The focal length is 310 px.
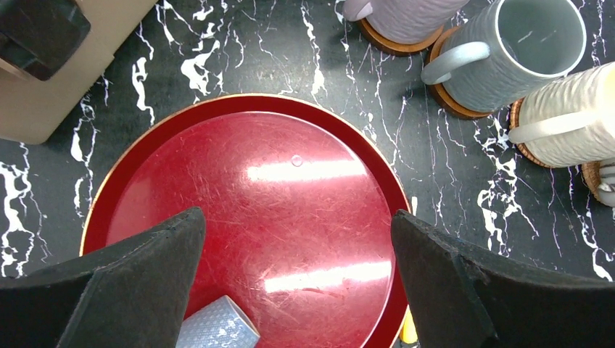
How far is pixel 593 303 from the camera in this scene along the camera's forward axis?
47 mm

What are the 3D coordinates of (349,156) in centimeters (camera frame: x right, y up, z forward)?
(4.9, 2.1, 32.9)

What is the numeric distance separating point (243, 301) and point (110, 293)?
23.9cm

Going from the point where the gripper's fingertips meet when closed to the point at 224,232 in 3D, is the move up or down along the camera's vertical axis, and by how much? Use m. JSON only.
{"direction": "down", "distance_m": 0.035}

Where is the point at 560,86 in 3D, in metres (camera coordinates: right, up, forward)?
(0.272, 0.095, 0.326)

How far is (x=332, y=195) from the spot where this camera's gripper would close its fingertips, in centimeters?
17.6

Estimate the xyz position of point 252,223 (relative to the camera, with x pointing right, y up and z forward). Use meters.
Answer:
(-0.048, -0.045, 0.306)

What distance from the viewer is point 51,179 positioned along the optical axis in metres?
0.280

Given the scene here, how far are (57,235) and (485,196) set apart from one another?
1.441ft

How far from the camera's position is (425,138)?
13.88 inches

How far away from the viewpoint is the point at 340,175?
326 mm

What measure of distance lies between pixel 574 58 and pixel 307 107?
24.4cm

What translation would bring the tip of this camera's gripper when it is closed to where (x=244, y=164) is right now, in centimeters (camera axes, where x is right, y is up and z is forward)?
(-5.5, 3.0, 16.0)

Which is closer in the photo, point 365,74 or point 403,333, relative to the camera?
point 403,333

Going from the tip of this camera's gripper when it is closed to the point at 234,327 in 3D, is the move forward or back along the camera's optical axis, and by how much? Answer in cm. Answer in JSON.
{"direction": "forward", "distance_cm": 9.7}

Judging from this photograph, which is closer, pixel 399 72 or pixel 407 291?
pixel 407 291

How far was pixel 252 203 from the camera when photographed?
12.11 inches

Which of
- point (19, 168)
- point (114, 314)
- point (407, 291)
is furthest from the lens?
point (19, 168)

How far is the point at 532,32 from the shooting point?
0.309m

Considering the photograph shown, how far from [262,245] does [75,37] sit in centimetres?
21.6

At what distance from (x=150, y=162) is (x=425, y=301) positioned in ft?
0.876

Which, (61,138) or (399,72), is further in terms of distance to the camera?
(399,72)

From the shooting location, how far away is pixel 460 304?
84 millimetres

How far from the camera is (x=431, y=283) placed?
0.103 m

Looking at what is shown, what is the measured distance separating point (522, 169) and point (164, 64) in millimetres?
418

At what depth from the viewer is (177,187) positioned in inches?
11.64

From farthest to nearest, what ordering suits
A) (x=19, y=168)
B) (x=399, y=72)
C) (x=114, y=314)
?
1. (x=399, y=72)
2. (x=19, y=168)
3. (x=114, y=314)
